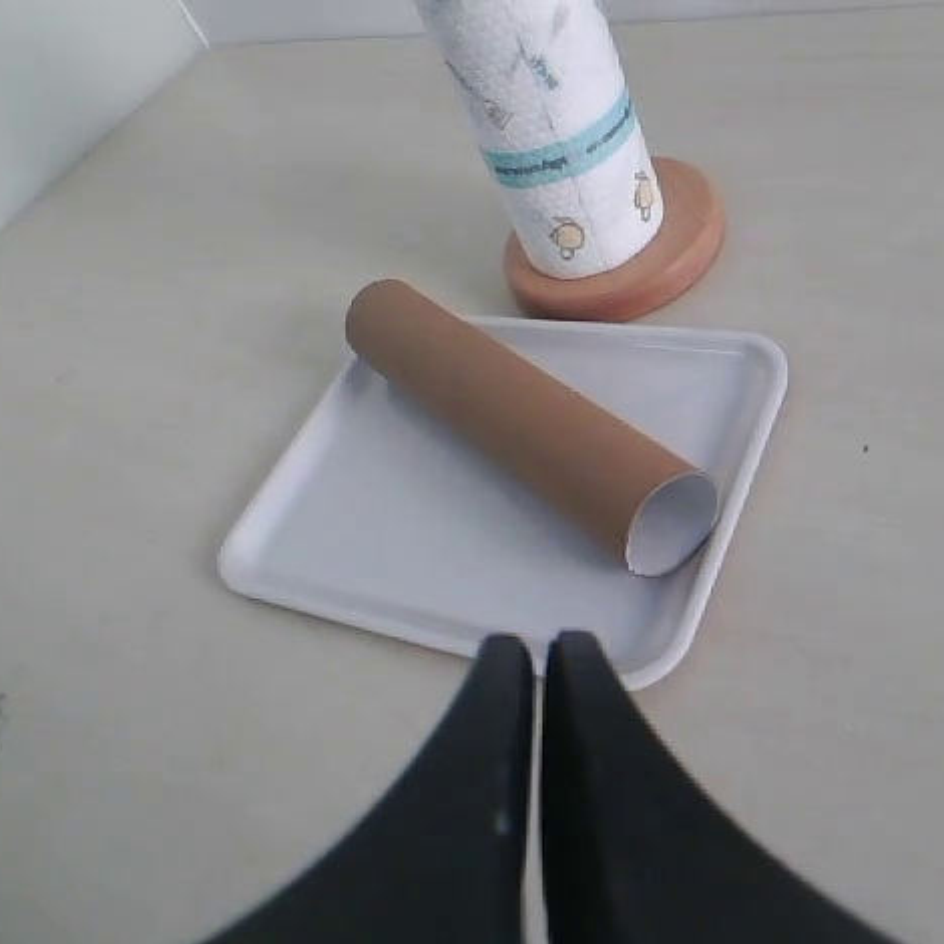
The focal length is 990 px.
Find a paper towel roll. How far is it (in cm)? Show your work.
Location: (537, 71)
Endpoints: (483, 148), (625, 86)
Size in the image = sqrt((625 - 483)^2 + (148 - 86)^2) = 155 px
Actual size: about 7.7 cm
Depth = focal length * actual size / size in the image = 990 * 7.7 / 155 = 49.2 cm
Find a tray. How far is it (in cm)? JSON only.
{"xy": [380, 527], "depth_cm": 49.7}
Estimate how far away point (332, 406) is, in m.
0.564
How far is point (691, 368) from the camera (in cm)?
49.3
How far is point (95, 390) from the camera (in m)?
0.684
